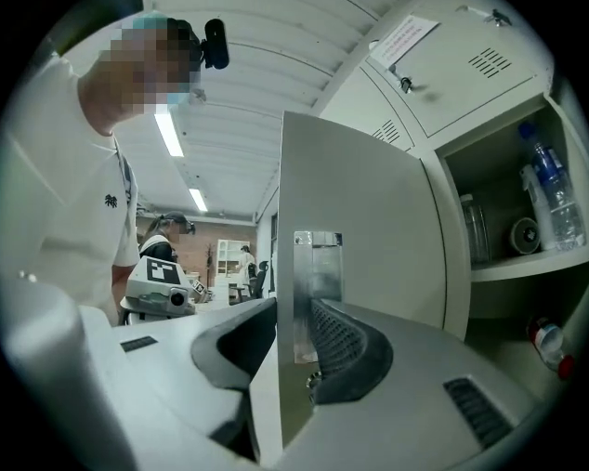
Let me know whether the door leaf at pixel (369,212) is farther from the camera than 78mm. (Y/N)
Y.
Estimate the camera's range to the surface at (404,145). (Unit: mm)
213mm.
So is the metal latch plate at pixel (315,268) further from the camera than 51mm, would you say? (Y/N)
Y.
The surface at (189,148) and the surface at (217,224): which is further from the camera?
The surface at (217,224).
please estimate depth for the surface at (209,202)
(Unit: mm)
3519mm.
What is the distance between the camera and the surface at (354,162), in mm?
133mm.
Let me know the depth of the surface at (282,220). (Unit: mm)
114mm.
